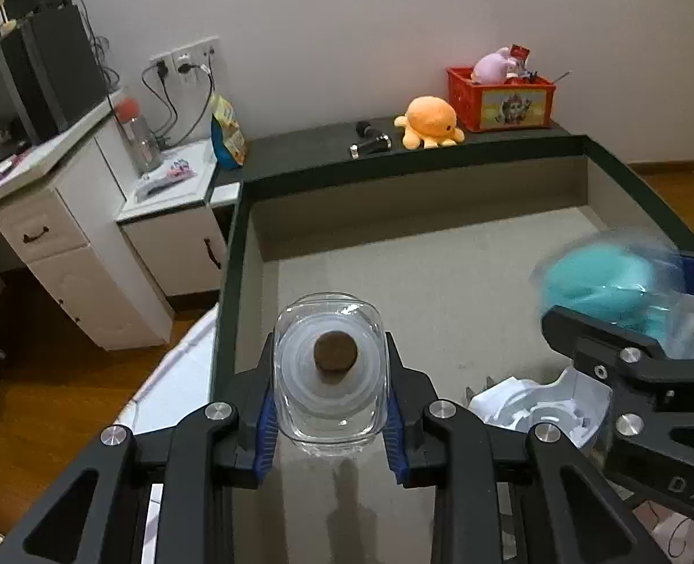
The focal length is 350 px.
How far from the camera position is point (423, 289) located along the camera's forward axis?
211mm

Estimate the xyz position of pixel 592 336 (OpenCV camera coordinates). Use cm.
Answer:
(8.4, 2.0, 9.9)

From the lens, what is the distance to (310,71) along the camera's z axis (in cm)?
96.9

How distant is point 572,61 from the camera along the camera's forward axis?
0.980 meters

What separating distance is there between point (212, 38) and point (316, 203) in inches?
38.97

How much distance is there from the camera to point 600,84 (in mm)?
1049

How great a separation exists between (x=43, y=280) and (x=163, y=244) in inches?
16.24

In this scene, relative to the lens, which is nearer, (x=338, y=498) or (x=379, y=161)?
(x=338, y=498)

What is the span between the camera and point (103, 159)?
0.778 m

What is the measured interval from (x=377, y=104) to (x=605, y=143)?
1.165 metres

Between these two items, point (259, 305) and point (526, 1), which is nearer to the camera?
point (259, 305)

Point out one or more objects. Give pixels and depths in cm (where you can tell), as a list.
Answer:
- dark-rimmed box (449, 150): 22.1 cm
- clear corked bottle (330, 374)

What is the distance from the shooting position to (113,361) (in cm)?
103.3

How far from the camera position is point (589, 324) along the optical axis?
99 mm

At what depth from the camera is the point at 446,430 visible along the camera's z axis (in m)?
0.075

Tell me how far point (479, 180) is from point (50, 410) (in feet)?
4.765

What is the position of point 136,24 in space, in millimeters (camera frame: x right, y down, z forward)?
(-647, -787, 734)

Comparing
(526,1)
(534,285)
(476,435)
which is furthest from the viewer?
(526,1)
